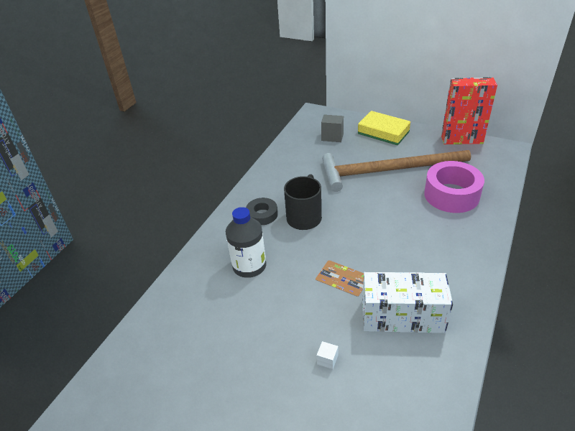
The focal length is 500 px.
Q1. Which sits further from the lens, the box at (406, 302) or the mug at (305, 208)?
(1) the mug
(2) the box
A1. (1) the mug

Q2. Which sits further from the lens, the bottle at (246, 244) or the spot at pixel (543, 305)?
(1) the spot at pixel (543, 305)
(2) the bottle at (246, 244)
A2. (1) the spot at pixel (543, 305)

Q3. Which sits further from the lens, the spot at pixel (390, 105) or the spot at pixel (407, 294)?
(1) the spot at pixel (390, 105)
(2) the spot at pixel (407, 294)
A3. (1) the spot at pixel (390, 105)

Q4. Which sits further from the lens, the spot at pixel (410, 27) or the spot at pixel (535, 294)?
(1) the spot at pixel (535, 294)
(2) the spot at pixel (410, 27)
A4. (1) the spot at pixel (535, 294)

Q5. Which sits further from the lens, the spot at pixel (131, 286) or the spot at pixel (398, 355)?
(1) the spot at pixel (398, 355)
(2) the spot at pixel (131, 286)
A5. (2) the spot at pixel (131, 286)

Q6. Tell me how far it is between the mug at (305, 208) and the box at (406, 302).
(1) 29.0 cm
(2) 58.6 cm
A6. (1) 29.0 cm

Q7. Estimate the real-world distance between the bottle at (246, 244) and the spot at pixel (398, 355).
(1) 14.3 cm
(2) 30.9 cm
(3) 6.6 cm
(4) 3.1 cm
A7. (2) 30.9 cm

